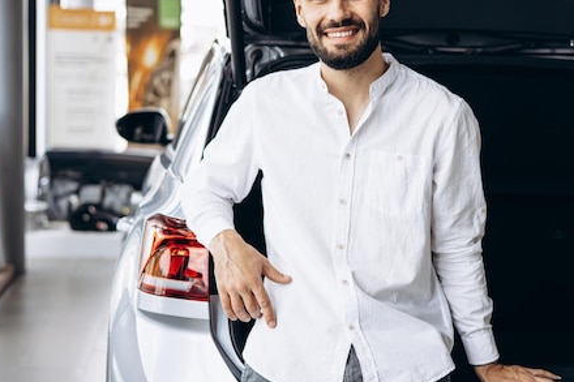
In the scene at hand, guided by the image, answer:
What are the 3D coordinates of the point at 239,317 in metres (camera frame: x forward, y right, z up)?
(1.78, -0.08, -0.23)

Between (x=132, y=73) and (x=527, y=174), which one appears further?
(x=132, y=73)

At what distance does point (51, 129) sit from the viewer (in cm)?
765

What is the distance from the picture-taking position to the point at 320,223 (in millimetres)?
1729

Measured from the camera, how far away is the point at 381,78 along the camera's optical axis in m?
1.76

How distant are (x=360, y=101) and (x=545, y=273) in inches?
48.9

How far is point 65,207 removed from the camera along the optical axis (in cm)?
691

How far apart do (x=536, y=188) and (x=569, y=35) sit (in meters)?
0.52

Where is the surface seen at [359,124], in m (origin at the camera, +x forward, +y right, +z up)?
(1.73, 0.13, 0.12)

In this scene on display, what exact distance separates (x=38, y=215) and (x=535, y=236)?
6.05 m

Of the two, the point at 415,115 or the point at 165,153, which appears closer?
the point at 415,115

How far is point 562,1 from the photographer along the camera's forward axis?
2343 mm

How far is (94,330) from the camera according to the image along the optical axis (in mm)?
4542

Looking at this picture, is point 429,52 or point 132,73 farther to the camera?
point 132,73

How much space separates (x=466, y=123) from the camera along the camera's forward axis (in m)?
1.76

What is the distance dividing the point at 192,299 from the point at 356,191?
0.40 m

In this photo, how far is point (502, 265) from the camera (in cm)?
278

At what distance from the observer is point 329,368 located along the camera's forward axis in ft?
5.54

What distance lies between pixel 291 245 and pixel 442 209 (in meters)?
0.28

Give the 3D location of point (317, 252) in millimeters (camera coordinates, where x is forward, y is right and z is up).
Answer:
(1728, 54, -107)

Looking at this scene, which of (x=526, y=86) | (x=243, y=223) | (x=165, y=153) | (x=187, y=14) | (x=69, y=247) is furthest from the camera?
(x=187, y=14)

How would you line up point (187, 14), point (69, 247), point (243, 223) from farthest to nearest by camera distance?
point (187, 14) > point (69, 247) > point (243, 223)

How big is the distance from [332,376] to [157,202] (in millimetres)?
791
